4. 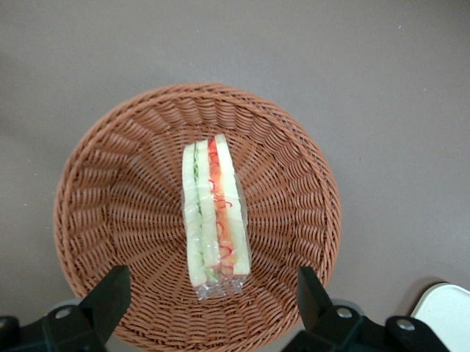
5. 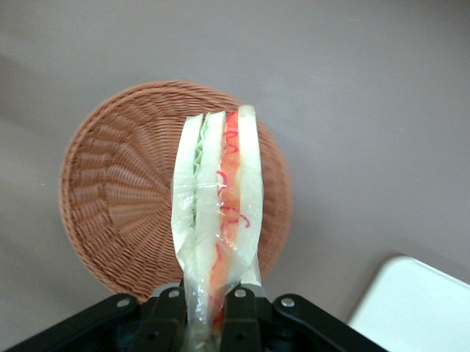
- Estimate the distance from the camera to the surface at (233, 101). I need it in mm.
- I'd say 327 millimeters.
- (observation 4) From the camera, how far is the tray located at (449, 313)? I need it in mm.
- 371 millimeters or so.
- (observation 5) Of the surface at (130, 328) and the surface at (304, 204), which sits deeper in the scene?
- Farther: the surface at (304, 204)
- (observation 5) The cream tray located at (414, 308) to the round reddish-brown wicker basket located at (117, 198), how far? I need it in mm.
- Estimated: 447 millimeters.
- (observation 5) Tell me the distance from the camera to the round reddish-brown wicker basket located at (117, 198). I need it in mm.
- Its depth is about 400 millimeters.
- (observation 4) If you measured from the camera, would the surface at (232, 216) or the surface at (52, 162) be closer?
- Should be the surface at (232, 216).
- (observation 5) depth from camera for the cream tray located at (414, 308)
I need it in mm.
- Somewhere near 400 millimeters.
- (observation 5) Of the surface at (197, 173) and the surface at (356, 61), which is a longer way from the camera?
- That would be the surface at (356, 61).
